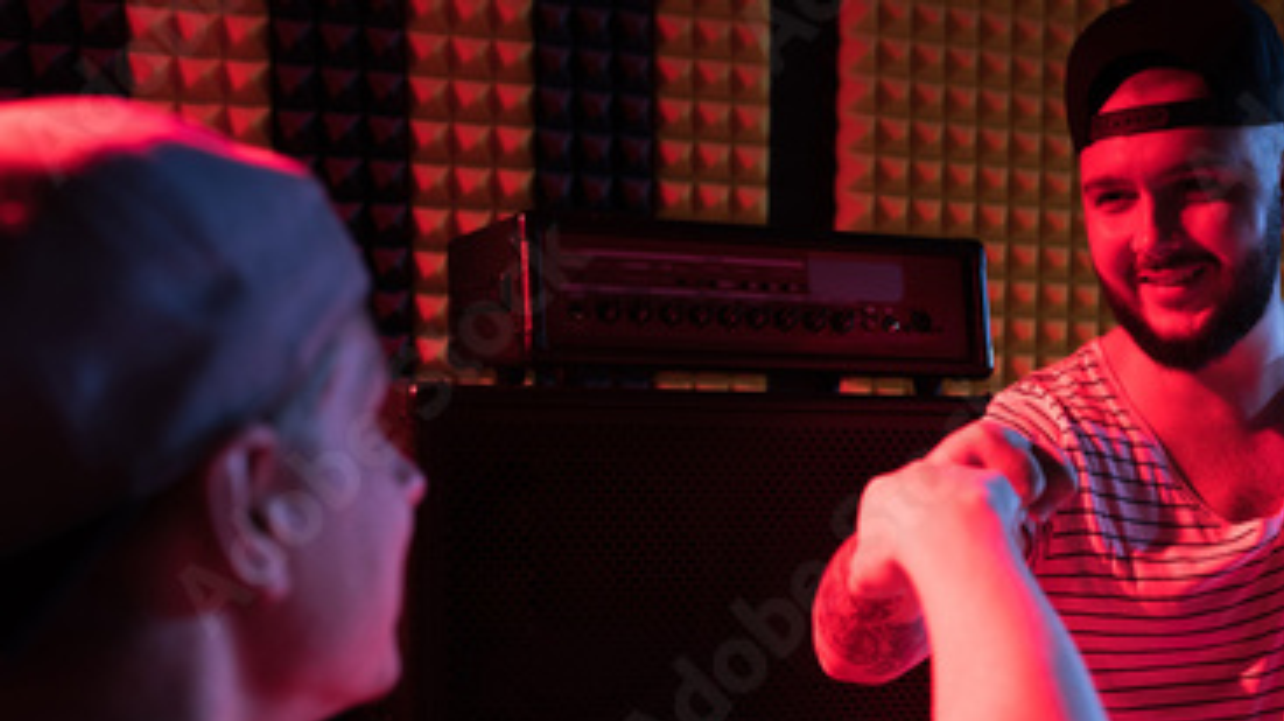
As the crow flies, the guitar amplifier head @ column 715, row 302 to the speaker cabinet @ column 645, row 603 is 1.2ft.
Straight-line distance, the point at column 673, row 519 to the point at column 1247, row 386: 2.2ft.
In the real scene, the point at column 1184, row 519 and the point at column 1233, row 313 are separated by 0.8ft, point to point.
